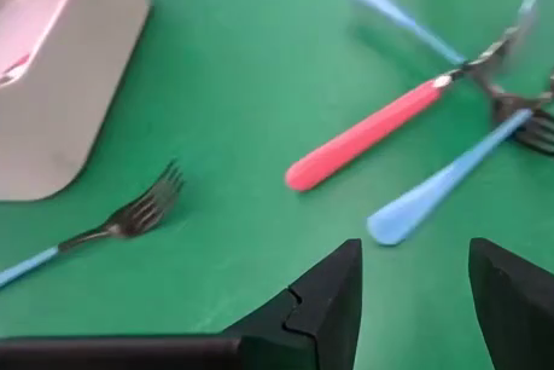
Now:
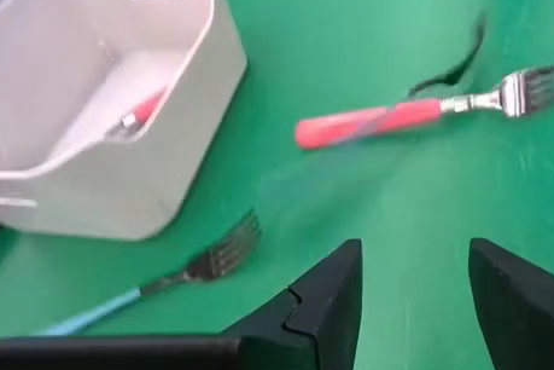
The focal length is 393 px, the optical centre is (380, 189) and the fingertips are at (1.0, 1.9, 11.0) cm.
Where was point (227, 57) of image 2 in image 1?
out of view
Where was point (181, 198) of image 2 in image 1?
[86, 153]
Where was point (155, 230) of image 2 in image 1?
[57, 188]
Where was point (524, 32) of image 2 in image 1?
out of view
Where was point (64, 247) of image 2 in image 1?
out of view
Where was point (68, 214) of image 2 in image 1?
out of view
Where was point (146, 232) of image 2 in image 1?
[47, 191]
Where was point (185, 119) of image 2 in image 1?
[75, 64]
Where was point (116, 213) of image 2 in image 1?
[5, 170]
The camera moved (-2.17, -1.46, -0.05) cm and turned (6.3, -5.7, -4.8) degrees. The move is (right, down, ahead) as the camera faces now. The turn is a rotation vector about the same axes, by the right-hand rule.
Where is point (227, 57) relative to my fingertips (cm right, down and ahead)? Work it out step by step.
Match in image 1: out of view, so can't triangulate
Depth by eye: about 28.5 cm
Right of the camera = (x - centre x) * depth / focal length = (227 - 380) * 28.5 / 393 = -11.1 cm
Down from the camera = (y - centre y) * depth / focal length = (57 - 189) * 28.5 / 393 = -9.6 cm
From the fingertips = (right, down, depth) - fingertips = (-11.1, -9.6, 28.5) - (1.0, 1.9, 11.0) = (-12.1, -11.5, 17.5) cm
If I closed now, would that point be between the fingertips? no
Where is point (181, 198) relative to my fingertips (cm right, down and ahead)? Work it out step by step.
Match in image 1: (86, 153)
Lens distortion: small
Without the rotation = (86, 153) rotated by (-6.3, 5.7, 4.8) degrees = (147, 176)
Disparity in x = 147 - 181 = -34 px
Pixels from centre = 147 - 380 = -233 px
Depth = (focal length * move right - pixels from centre * move ahead) / disparity = (393 * (-2.17) - (-233) * (-0.05)) / (-34) = (-852.81 - 11.65) / (-34) = -864.46 / (-34) = 25.4 cm
Right of the camera = (x - centre x) * depth / focal length = (181 - 380) * 25.4 / 393 = -12.9 cm
Down from the camera = (y - centre y) * depth / focal length = (198 - 189) * 25.4 / 393 = 0.6 cm
From the fingertips = (right, down, depth) - fingertips = (-12.9, 0.6, 25.4) - (1.0, 1.9, 11.0) = (-13.9, -1.3, 14.4) cm
If I closed now, would that point be between the fingertips? no
